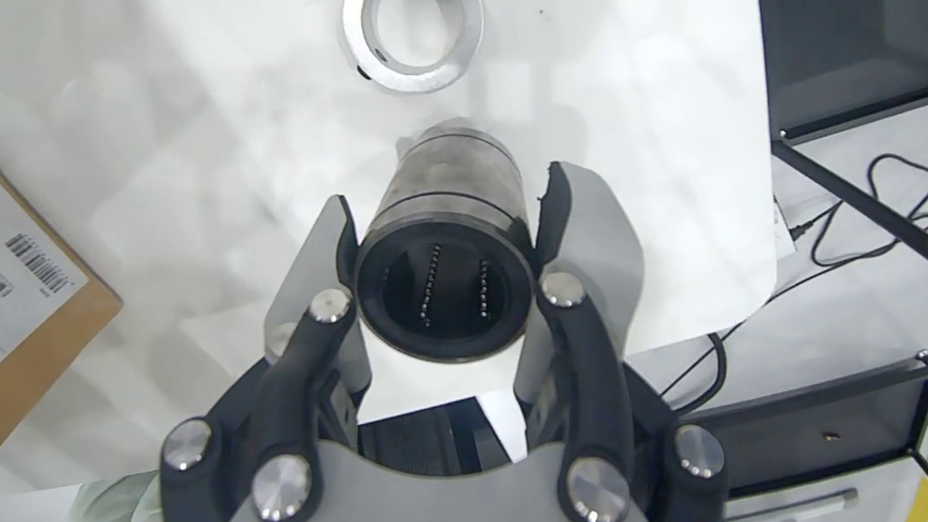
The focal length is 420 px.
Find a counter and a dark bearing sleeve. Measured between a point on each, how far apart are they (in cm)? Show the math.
Counter: at (176, 18), depth: about 16.1 cm
Dark bearing sleeve: at (448, 281), depth: about 11.5 cm
Offset across the image: about 14.2 cm
Depth offset = 16.1 - 11.5 = 4.6 cm
Total distance = sqrt(offset across the image^2 + depth offset^2) = sqrt(14.2^2 + 4.6^2) = 14.9 cm
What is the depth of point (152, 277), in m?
0.226
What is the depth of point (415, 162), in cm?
12.8
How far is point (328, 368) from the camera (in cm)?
8.0
